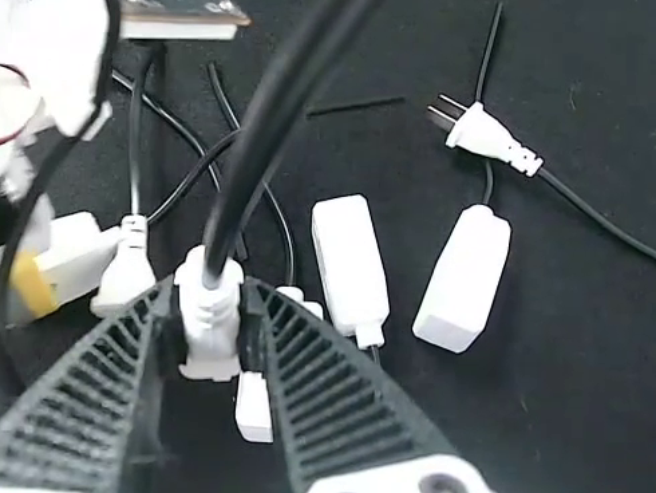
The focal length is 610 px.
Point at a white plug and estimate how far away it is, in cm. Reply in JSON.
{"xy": [454, 311], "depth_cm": 21.3}
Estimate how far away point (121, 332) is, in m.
0.112
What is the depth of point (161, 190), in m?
0.274
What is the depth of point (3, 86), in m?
0.160
